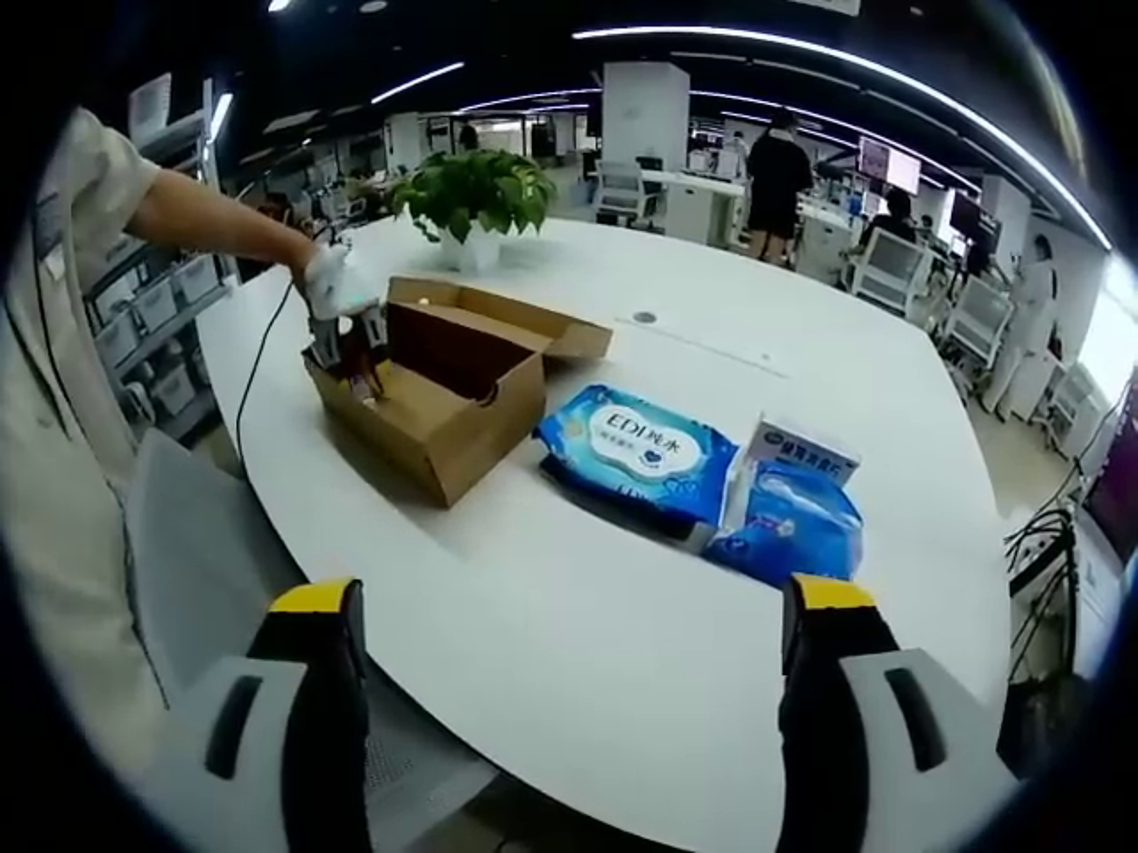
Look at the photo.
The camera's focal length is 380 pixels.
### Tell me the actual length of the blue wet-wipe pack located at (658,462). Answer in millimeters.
About 176 millimeters

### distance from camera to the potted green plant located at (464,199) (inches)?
About 25.7 inches

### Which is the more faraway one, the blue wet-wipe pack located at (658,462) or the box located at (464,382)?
The box

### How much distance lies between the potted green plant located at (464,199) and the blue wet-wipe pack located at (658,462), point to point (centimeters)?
About 65.9 centimeters

